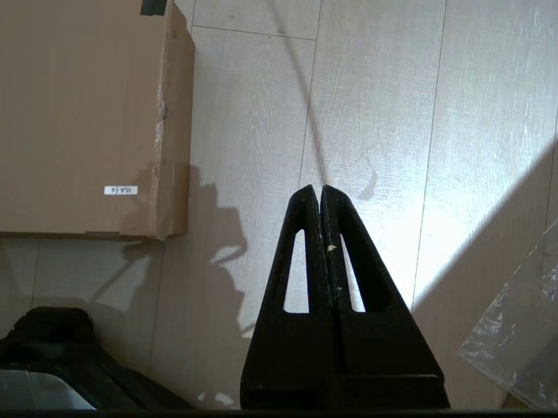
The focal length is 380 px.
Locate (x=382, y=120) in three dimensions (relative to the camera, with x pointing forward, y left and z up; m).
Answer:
(0.588, -0.164, 0.140)

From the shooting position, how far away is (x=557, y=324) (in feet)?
1.867

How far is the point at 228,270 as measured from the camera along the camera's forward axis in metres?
0.600

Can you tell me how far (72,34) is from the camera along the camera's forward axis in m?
0.474

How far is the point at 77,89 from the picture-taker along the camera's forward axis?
18.43 inches

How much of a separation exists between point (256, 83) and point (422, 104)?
26.5cm

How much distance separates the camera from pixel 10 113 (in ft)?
1.536

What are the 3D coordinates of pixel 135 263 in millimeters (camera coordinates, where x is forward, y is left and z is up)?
(604, 229, -88)

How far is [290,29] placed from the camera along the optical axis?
59.2 centimetres

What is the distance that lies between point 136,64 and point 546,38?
612 millimetres

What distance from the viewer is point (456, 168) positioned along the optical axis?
584mm

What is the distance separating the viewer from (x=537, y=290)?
22.65 inches

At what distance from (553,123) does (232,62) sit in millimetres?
517

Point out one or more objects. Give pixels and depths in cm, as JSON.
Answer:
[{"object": "shoebox", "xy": [39, 116], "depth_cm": 46.7}]

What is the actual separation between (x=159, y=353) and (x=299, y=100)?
0.461 m
